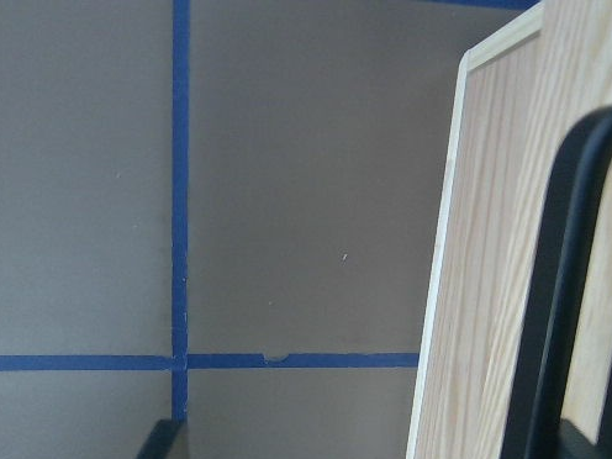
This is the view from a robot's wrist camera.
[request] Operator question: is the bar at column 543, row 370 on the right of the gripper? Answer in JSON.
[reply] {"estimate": true}
